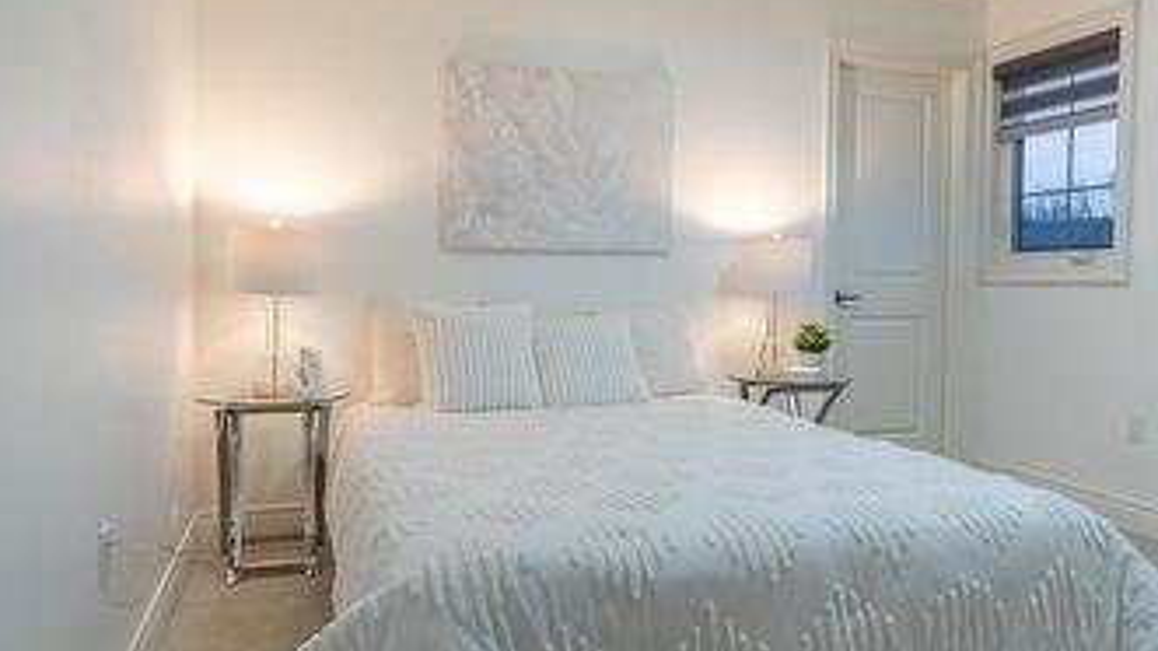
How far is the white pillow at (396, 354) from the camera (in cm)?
315.4
